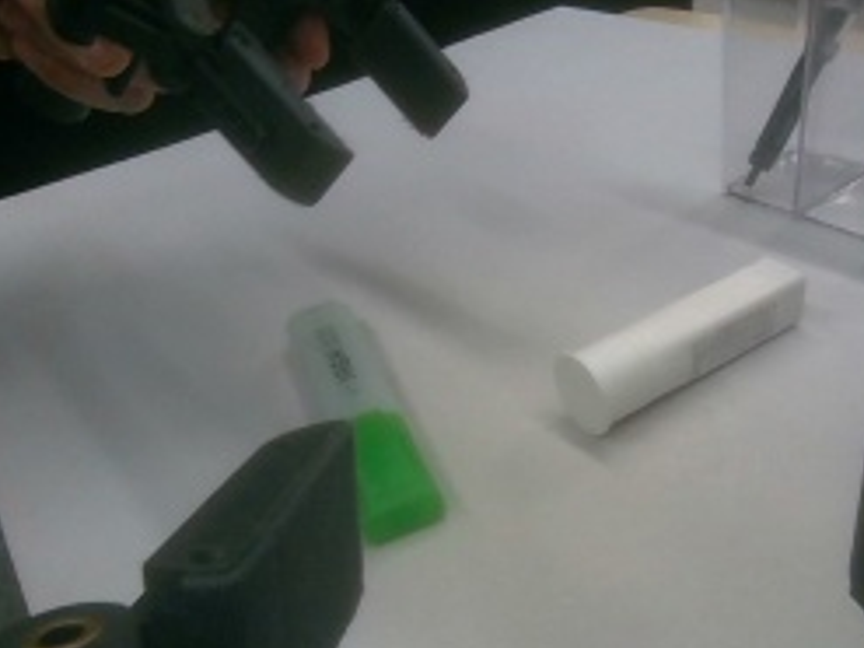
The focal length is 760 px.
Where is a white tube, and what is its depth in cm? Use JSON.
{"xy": [690, 341], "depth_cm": 23.4}
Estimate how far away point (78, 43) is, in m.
0.184
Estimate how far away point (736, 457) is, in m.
0.220
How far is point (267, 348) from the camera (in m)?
0.296
